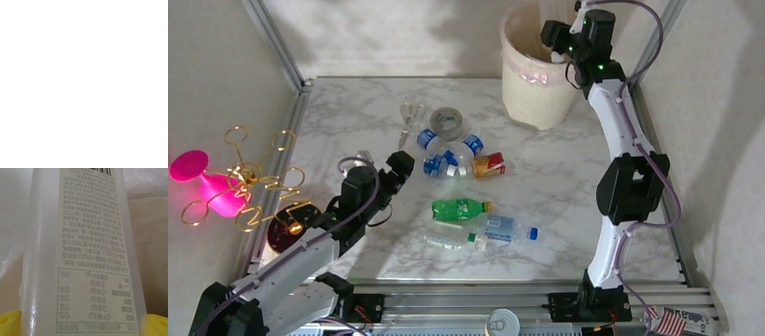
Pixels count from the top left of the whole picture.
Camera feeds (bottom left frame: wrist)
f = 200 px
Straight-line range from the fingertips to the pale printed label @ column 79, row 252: 3.7 cm.
